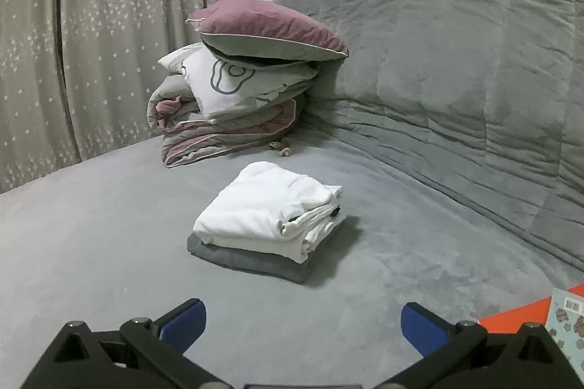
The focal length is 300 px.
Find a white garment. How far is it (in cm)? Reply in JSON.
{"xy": [271, 210], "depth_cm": 37.3}
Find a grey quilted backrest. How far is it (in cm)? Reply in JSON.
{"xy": [482, 78], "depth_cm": 40.1}
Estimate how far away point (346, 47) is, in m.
0.720
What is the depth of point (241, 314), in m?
0.334
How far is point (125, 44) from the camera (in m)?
1.636
